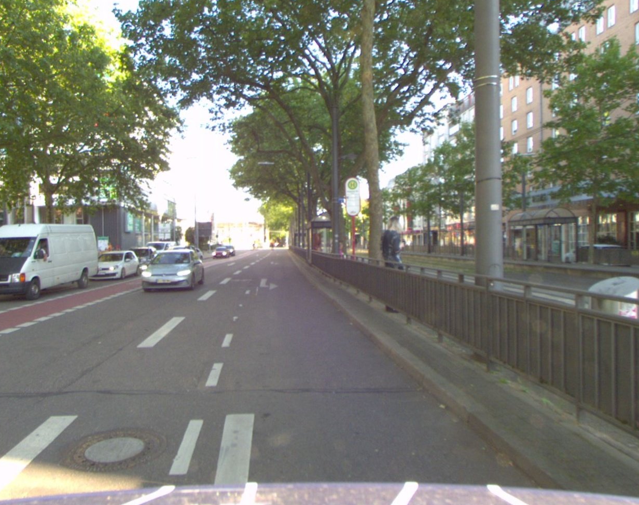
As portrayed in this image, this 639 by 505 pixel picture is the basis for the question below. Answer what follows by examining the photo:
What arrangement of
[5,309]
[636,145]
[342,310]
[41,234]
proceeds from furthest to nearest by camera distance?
1. [636,145]
2. [41,234]
3. [5,309]
4. [342,310]

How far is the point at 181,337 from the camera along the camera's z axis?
329 inches

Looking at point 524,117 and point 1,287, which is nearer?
point 1,287

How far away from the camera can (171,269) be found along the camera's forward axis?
15849mm

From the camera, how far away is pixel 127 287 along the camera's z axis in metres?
18.5

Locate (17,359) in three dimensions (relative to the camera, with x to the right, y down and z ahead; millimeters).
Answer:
(-4693, 1654, 6689)

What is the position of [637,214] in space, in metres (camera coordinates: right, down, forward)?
(24.92, -3.08, 42.34)

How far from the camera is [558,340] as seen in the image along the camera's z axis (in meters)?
3.98

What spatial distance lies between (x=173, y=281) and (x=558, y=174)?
20.3m

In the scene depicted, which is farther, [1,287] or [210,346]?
[1,287]

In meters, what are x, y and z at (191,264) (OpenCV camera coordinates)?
(-4.81, 0.43, 16.65)

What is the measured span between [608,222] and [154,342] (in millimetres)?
46816

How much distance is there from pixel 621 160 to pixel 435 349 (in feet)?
79.6

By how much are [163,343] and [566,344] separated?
6090mm

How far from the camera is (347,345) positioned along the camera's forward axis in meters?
7.66

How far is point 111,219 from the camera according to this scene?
55920 millimetres

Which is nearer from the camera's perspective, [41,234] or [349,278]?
[349,278]

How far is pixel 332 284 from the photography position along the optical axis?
16747mm

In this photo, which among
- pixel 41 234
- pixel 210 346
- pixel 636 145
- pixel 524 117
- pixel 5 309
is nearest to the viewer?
pixel 210 346

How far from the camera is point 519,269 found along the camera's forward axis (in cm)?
2794

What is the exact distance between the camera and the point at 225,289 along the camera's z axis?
56.7 ft

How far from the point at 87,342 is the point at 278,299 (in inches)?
264

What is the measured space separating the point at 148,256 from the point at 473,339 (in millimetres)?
25301
